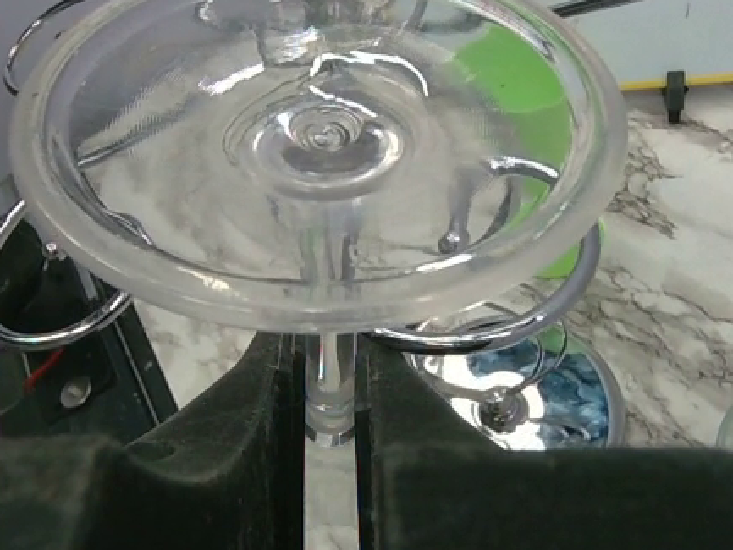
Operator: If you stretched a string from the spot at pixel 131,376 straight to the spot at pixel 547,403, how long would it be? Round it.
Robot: Around 14in
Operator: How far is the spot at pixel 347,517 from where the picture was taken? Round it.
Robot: Around 18in
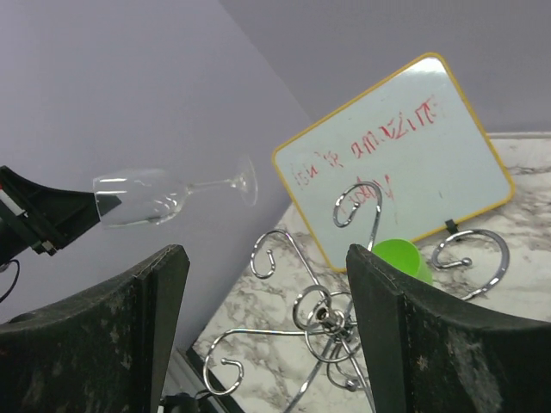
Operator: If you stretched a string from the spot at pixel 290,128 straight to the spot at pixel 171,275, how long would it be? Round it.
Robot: Around 36in
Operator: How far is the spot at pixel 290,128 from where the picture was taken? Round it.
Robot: Around 39in
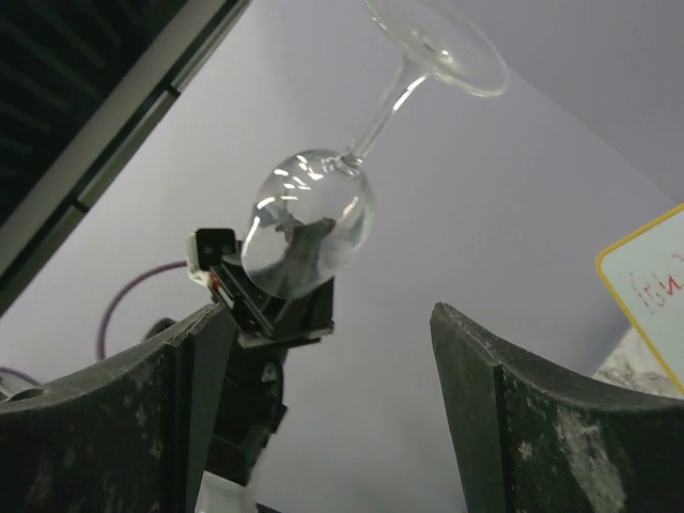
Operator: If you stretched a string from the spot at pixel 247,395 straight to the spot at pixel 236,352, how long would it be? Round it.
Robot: Around 2in
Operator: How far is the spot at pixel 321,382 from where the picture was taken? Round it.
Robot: Around 31in
